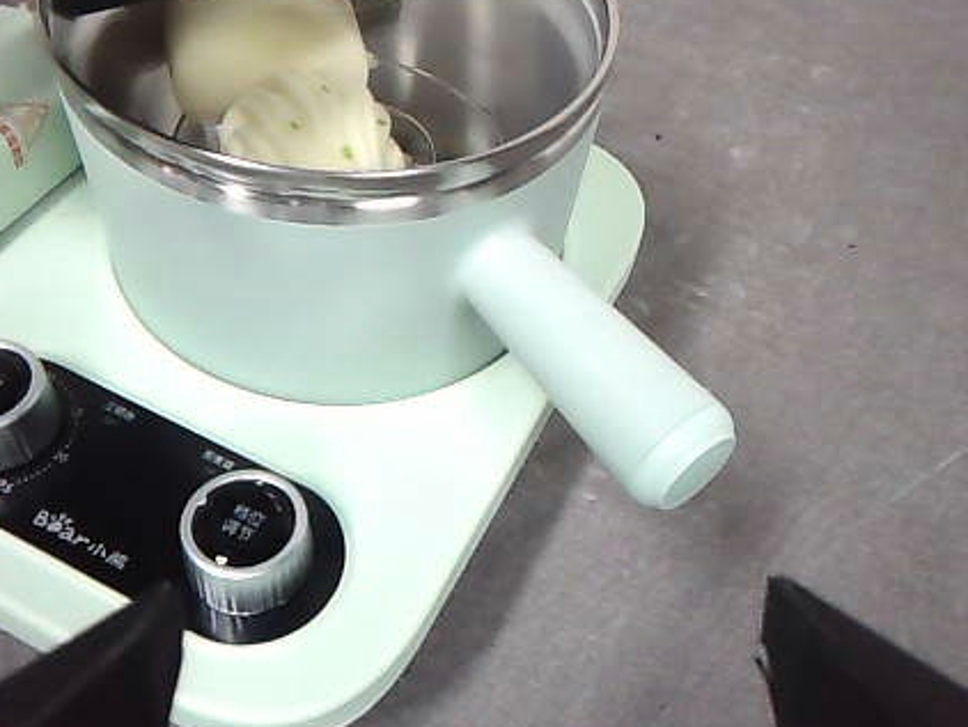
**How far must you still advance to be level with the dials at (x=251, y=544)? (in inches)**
The forward offset of the dials at (x=251, y=544) from the gripper's fingertips along the approach axis is 5.0 in.

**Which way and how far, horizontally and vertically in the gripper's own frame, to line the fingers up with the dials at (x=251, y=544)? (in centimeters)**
To line the gripper up with the dials at (x=251, y=544) in its own frame, it should move 5.7 cm to the left and 6.6 cm down.

